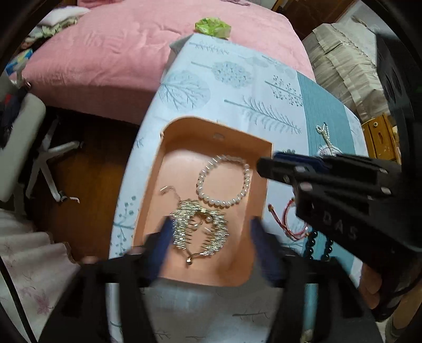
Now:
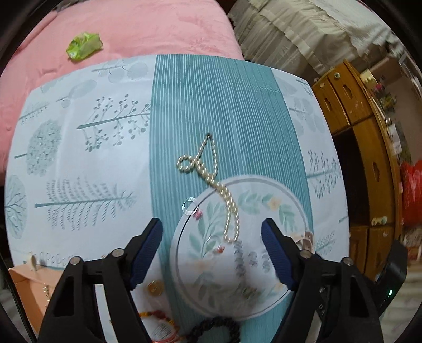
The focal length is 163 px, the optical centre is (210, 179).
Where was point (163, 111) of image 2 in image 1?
[307, 102]
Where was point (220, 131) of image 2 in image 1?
[328, 124]
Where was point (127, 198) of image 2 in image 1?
[298, 129]
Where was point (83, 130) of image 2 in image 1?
[269, 85]
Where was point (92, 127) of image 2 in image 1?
[275, 87]
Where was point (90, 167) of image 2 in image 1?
[278, 105]
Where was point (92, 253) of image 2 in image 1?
[276, 147]
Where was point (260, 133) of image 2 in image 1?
[341, 133]
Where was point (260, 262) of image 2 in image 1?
hidden
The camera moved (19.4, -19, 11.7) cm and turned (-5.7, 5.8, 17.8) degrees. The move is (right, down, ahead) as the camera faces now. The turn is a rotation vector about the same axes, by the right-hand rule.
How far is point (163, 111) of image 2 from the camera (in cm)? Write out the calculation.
Same point in image 1: (307, 102)
Lens distortion: too large to triangulate
Depth by eye ≈ 19.2 cm
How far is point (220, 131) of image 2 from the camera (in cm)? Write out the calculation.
Same point in image 1: (328, 124)
Lens distortion: too large to triangulate
Depth by eye ≈ 20.6 cm
